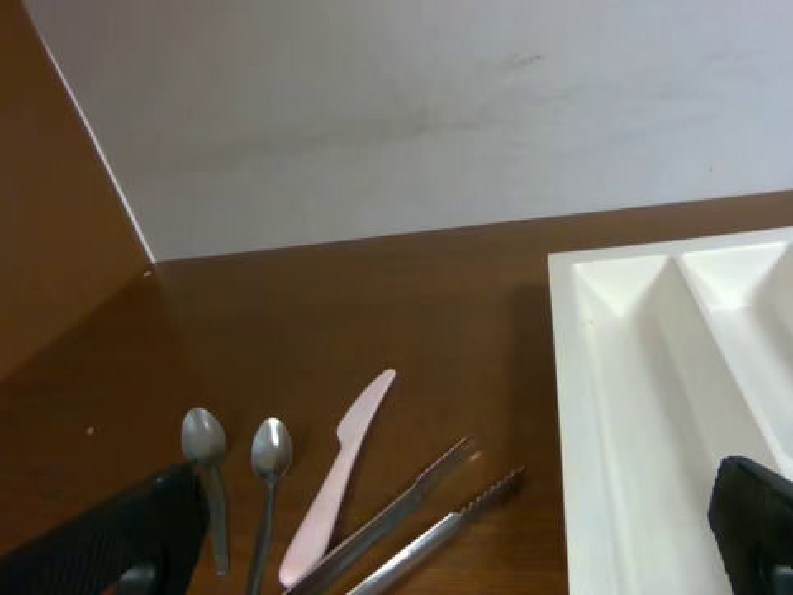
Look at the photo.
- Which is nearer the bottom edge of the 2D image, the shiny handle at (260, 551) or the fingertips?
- the shiny handle at (260, 551)
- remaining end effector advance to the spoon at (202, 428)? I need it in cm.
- 21.6 cm
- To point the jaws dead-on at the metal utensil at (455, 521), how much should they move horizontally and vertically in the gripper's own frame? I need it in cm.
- left: 0.4 cm, then down: 15.7 cm
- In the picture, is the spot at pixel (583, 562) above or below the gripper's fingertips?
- below
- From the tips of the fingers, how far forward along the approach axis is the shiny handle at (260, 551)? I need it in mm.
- 130 mm
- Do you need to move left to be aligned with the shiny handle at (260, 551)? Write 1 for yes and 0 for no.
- 1
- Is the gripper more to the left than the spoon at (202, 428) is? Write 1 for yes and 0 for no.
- 0
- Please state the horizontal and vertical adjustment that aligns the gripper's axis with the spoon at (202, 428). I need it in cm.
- left: 17.7 cm, then down: 16.7 cm
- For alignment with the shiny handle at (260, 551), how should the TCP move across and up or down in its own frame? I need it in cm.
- left: 11.1 cm, then down: 18.0 cm
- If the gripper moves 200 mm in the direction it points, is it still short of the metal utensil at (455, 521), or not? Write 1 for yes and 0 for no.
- 0
